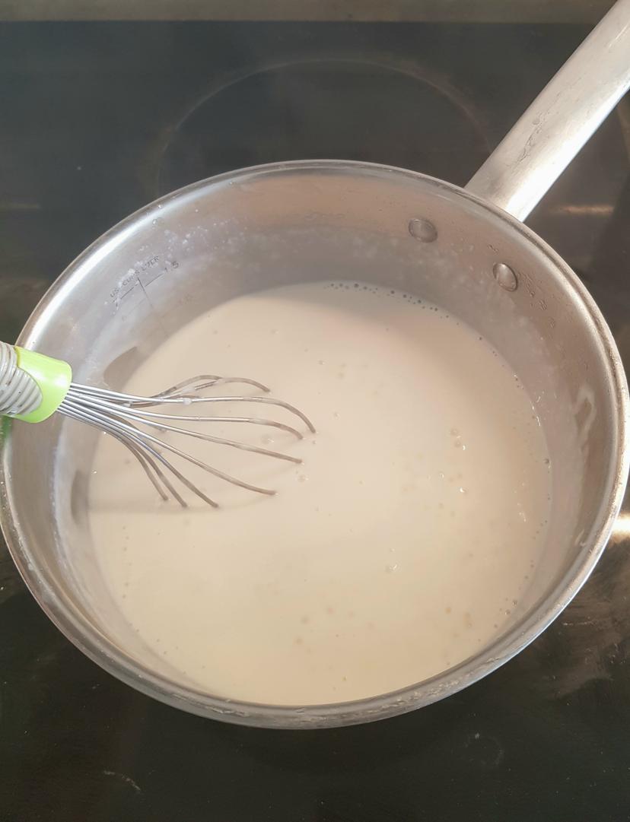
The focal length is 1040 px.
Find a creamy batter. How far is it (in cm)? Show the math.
Position in the image: (339, 516)
Edges: (145, 641), (510, 372)
Apparent size = √((510 - 145)² + (641 - 372)²) = 453 px
Physical size ≈ 17.5 cm
Distance from the camera = focal length · physical size / apparent size = 1040 · 17.5 / 453 = 40.2 cm
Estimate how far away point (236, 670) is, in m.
0.371
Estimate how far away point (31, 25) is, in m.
0.485
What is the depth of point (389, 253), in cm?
42.5
